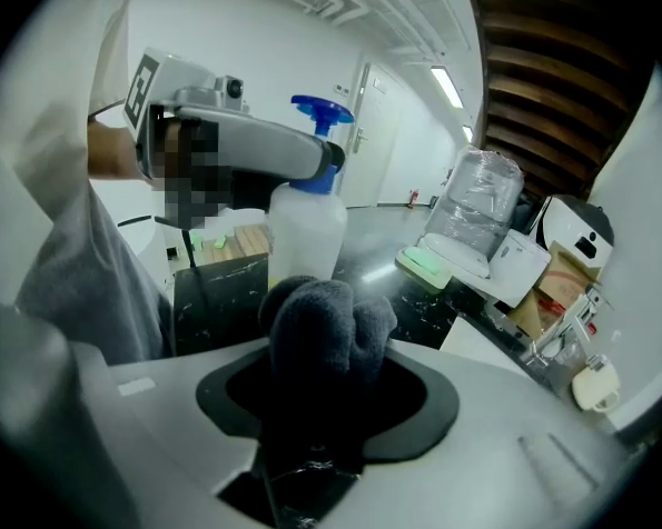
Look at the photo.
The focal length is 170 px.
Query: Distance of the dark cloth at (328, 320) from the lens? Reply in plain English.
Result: In camera coordinates, the dark cloth at (328, 320) has a depth of 6 cm.
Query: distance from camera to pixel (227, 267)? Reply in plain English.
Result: Pixel (227, 267) lies at roughly 23 cm from the camera.
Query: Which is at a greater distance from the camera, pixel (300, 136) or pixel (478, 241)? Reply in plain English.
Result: Checking pixel (300, 136) against pixel (478, 241), the farther from the camera turns out to be pixel (478, 241).
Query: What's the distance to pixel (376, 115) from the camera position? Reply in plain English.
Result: In this image, the depth of pixel (376, 115) is roughly 171 cm.
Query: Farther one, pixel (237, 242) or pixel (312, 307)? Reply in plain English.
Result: Between pixel (237, 242) and pixel (312, 307), the object deeper in the scene is pixel (237, 242).
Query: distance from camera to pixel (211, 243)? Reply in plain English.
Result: The camera is separated from pixel (211, 243) by 152 cm.
